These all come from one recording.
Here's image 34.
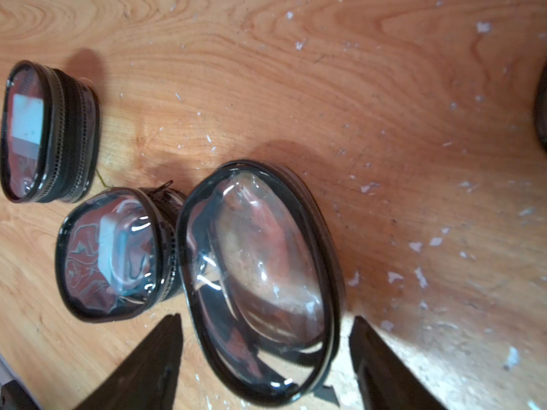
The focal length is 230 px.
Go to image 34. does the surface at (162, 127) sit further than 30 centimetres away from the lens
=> no
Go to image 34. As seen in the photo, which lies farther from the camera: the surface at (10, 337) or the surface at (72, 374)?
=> the surface at (10, 337)
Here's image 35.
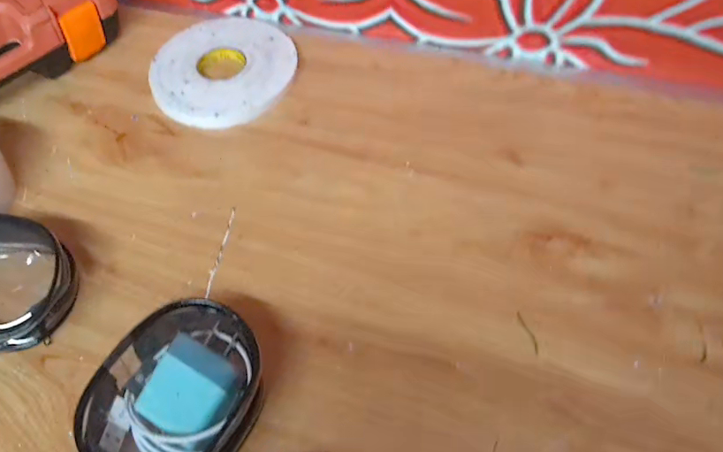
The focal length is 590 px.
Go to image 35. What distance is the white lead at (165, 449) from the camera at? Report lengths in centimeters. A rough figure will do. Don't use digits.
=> twenty-seven centimetres
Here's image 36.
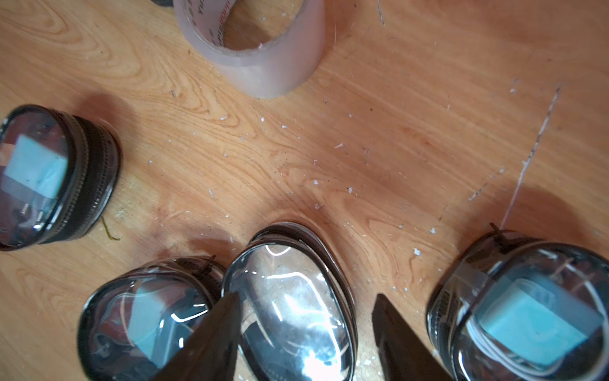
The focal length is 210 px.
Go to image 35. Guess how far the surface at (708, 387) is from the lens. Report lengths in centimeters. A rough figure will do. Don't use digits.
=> thirty-five centimetres
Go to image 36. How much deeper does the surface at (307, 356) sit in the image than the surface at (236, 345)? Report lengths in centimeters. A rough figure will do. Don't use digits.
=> four centimetres
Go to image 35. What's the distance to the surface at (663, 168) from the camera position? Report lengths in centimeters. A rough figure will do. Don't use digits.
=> forty-five centimetres
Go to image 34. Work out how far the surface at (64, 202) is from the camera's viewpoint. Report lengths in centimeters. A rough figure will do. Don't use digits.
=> nineteen centimetres
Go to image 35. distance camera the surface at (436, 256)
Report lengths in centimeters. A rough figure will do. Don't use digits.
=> thirty-nine centimetres
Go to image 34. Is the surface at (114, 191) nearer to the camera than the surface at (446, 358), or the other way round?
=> the surface at (446, 358)
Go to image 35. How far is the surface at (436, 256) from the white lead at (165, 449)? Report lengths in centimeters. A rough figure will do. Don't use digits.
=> twenty centimetres
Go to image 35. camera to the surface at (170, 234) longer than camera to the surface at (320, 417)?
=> yes
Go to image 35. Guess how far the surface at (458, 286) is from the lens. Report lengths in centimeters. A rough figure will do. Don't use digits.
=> thirty-eight centimetres
